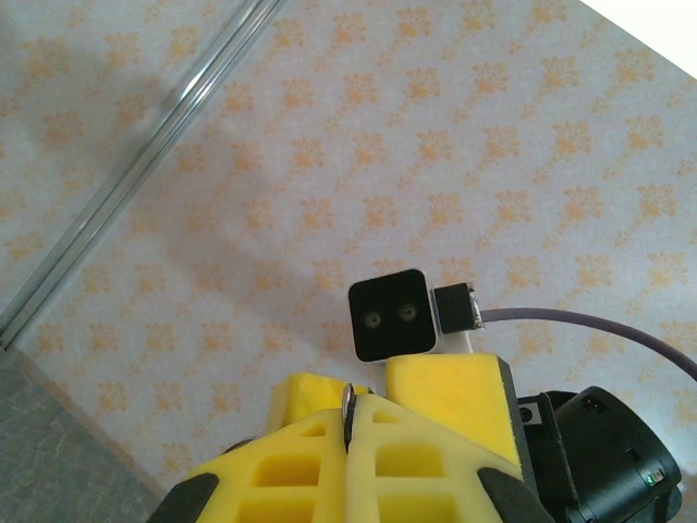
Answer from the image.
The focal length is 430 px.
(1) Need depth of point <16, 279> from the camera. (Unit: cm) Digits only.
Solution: 64.6
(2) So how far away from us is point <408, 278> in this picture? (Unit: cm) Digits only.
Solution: 21.6
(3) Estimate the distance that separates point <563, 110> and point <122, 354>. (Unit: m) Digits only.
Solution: 0.762
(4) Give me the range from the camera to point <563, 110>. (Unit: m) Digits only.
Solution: 0.604
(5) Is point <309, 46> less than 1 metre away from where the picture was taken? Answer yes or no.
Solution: Yes.
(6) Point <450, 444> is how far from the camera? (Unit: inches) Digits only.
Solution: 2.8
